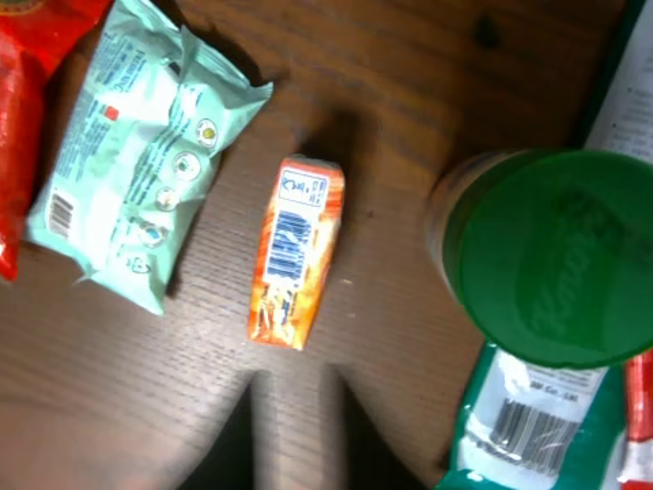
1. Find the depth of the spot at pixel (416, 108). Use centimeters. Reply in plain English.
Along the camera's viewing axis, the spot at pixel (416, 108) is 20.6 cm out.
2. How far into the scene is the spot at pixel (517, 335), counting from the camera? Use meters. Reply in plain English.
The spot at pixel (517, 335) lies at roughly 0.138 m from the camera.
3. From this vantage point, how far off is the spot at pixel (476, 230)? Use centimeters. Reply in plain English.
The spot at pixel (476, 230) sits 13.3 cm from the camera.
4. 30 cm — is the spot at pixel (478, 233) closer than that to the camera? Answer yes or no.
Yes
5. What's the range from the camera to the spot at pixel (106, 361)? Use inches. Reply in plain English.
The range from the camera to the spot at pixel (106, 361) is 9.3 in.
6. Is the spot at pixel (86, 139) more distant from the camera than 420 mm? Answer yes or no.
No
